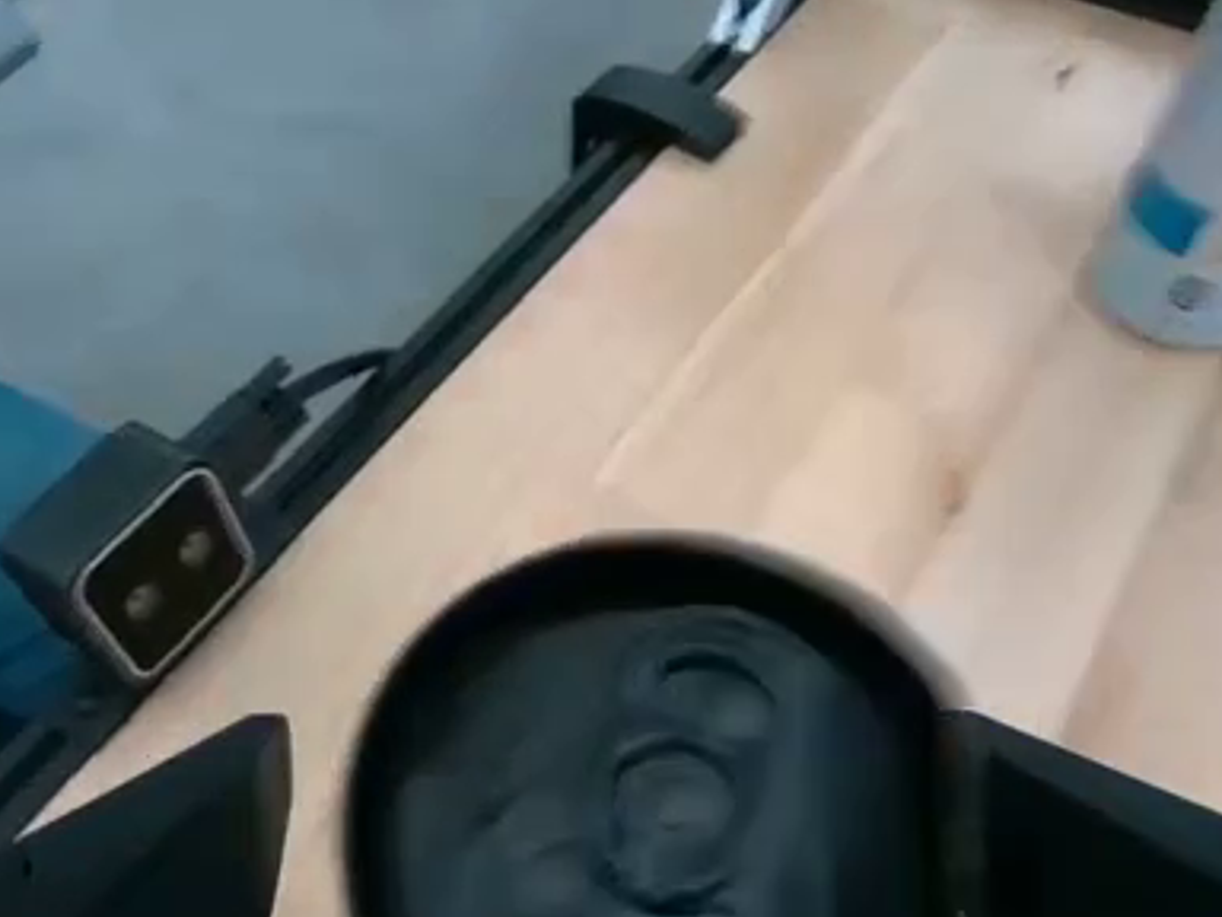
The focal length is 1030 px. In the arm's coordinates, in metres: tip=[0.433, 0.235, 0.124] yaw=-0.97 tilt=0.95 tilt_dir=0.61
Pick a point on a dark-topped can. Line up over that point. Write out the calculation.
Dark-topped can: pixel (660, 829)
Spot straight below the gripper: (624, 744)
Gap right in the image: about 0.002 m
Gap up in the image: about -0.011 m
Image right, in the arm's axes = (cos(yaw), sin(yaw)) = (cos(-0.97), sin(-0.97)) = (0.565, -0.825)
Image up, in the arm's axes = (-sin(yaw), cos(yaw)) = (0.825, 0.565)
Move = gap right * image right + gap up * image up = 0.002 * (0.565, -0.825) + (-0.011) * (0.825, 0.565) = (-0.008, -0.008) m
New position = tip + move = (0.433, 0.235) + (-0.008, -0.008) = (0.425, 0.227) m
Distance to move = sqrt((-0.008)^2 + (-0.008)^2) = 0.011 m
Lined up before the move (within 0.02 m)? 0.011 < 0.02, so yes
